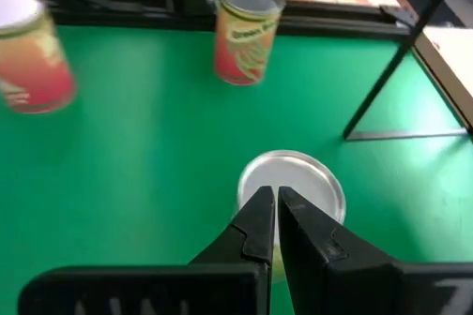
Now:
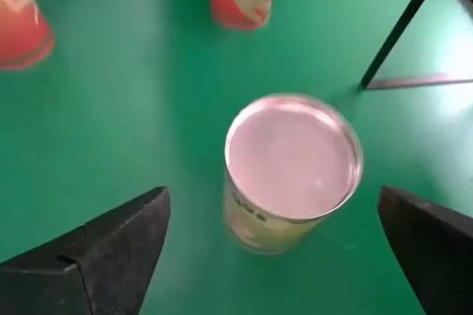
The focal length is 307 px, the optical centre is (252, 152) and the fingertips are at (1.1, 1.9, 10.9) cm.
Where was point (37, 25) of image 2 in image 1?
[65, 79]
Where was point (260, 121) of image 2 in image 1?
[267, 168]
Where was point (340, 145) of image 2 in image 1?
[328, 191]
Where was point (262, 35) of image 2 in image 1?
[257, 90]
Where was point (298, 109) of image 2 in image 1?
[297, 161]
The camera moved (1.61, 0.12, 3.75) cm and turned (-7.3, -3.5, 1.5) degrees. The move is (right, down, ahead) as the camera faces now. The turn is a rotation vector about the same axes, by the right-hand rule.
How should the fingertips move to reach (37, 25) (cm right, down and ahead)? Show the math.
Same point in image 1: (65, 79)
Lens distortion: small
Without the rotation = (65, 79) rotated by (7.3, 3.5, -1.5) degrees = (81, 44)
Parallax in x = 81 - 37 = 44 px
Pixels from centre = 81 - 252 = -171 px
Depth = (focal length × move right - pixels from centre × move ahead) / parallax = (307 × 1.61 - (-171) × 3.75) / 44 = (494.27 - (-641.25)) / 44 = 1135.52 / 44 = 25.8 cm
Right of the camera ≈ -18.3 cm
Down from the camera ≈ -10.8 cm
Offset = (right, down, depth) - fingertips = (-18.3, -10.8, 25.8) - (1.1, 1.9, 10.9) = (-19.4, -12.7, 14.9) cm
Between the fingers? no
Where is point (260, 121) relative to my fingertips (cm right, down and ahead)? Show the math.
Same point in image 1: (267, 168)
Lens distortion: small
Without the rotation = (267, 168) rotated by (7.3, 3.5, -1.5) degrees = (286, 128)
Parallax in x = 286 - 260 = 26 px
Pixels from centre = 286 - 252 = 34 px
Depth = (focal length × move right - pixels from centre × move ahead) / parallax = (307 × 1.61 - 34 × 3.75) / 26 = (494.27 - 127.5) / 26 = 366.77 / 26 = 14.1 cm
Right of the camera = (x - centre x) × depth / focal length = (260 - 252) × 14.1 / 307 = 0.4 cm
Down from the camera = (y - centre y) × depth / focal length = (121 - 152) × 14.1 / 307 = -1.4 cm
Offset = (right, down, depth) - fingertips = (0.4, -1.4, 14.1) - (1.1, 1.9, 10.9) = (-0.7, -3.3, 3.2) cm
Between the fingers? no
